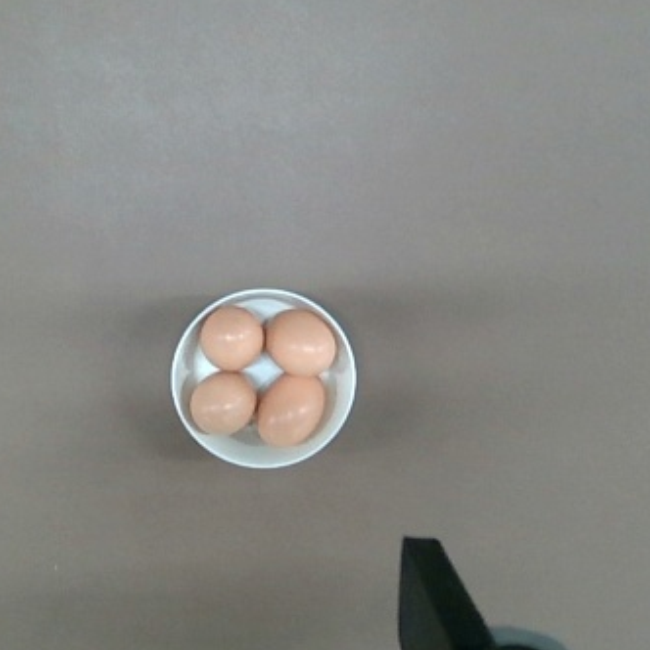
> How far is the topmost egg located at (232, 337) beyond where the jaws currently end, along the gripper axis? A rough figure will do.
roughly 320 mm
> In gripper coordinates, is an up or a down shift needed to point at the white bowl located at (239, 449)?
down
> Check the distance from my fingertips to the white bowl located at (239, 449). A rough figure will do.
roughly 351 mm
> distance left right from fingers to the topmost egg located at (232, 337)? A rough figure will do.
right by 13 mm
